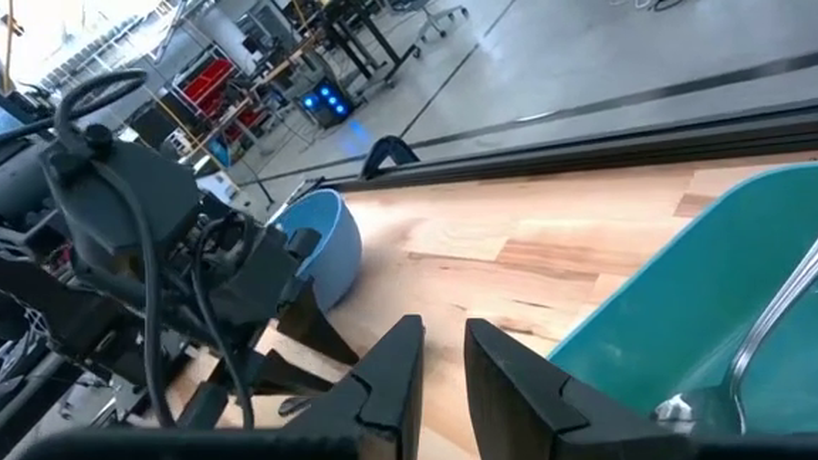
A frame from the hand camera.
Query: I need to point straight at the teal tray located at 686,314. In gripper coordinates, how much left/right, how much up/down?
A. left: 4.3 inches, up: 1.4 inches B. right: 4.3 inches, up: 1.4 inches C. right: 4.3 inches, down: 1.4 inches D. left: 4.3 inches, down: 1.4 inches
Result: C.
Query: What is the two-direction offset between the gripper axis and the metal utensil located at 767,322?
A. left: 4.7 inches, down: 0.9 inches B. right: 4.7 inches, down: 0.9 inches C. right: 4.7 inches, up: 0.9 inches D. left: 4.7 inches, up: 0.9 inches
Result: B.
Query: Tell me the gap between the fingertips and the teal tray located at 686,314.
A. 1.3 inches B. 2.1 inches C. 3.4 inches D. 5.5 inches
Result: D.
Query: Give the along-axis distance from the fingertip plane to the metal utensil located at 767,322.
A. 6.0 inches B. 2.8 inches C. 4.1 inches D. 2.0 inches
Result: D.
